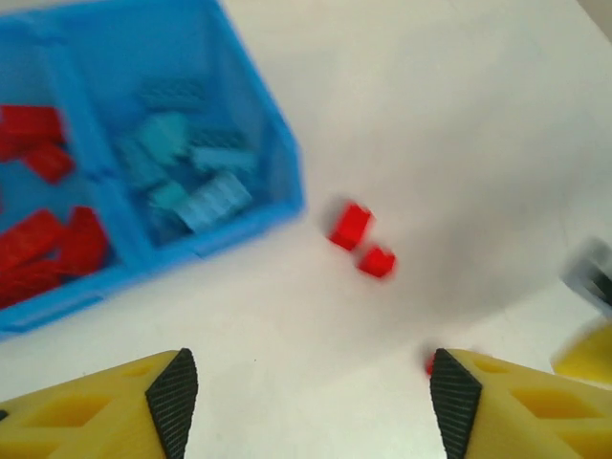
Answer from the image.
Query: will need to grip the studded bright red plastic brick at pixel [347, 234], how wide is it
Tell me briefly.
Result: Somewhere near 3.0 centimetres.
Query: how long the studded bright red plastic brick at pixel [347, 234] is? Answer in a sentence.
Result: It's 4.6 centimetres long.
